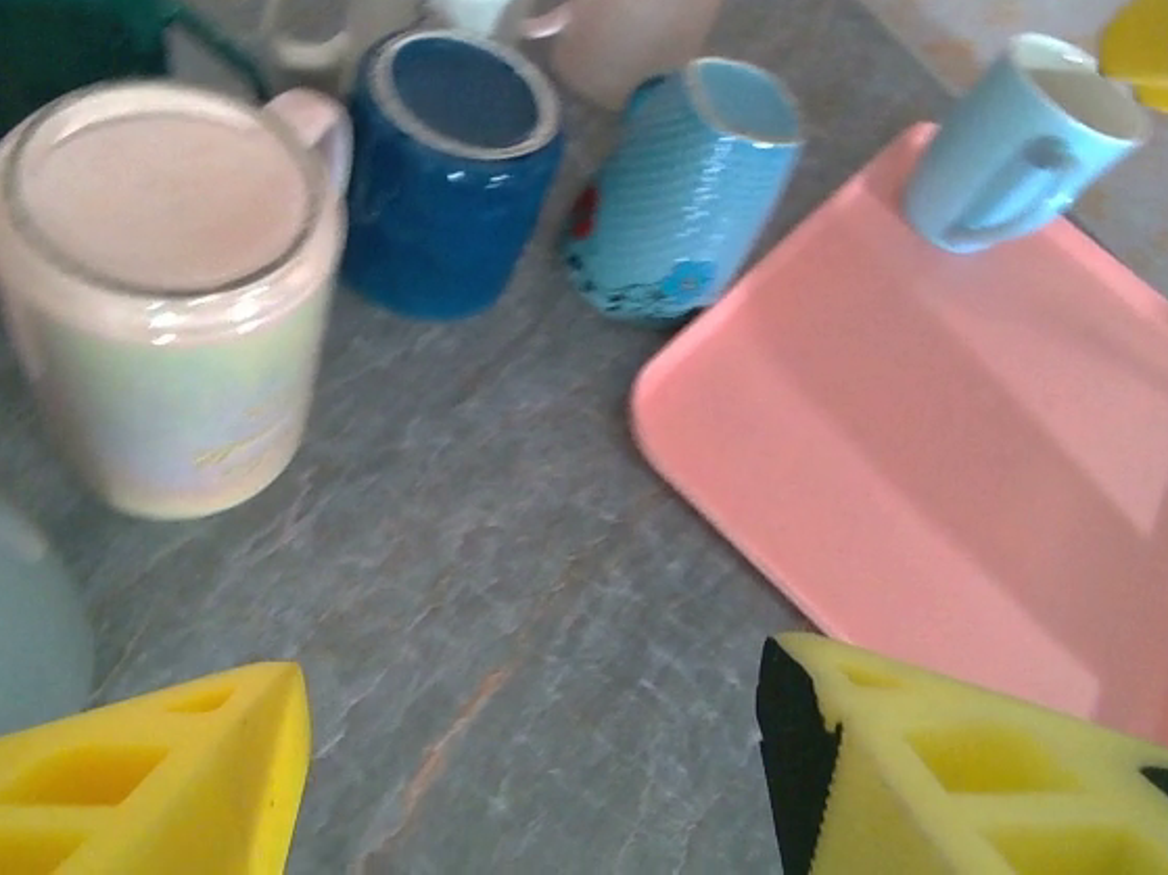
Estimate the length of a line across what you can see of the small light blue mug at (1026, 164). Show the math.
Physical span ≈ 8.1 cm
Edge pixels: (957, 104), (1072, 204)
Span in the image = √((1072 − 957)² + (204 − 104)²) = 152 px
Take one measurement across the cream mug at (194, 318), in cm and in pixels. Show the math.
Physical span ≈ 13.5 cm
Edge pixels: (101, 84), (263, 489)
Span in the image = √((263 − 101)² + (489 − 84)²) = 436 px
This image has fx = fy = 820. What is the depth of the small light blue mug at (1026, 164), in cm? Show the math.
Distance from the camera = focal length × physical span / span in the image = 820 × 8.1 / 152 = 43.7 cm
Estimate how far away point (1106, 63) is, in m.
0.24
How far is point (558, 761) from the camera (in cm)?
27.2
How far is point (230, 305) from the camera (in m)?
0.19
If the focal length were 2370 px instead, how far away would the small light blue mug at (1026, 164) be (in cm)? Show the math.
Distance from the camera = focal length × physical span / span in the image = 2370 × 8.1 / 152 = 126.3 cm
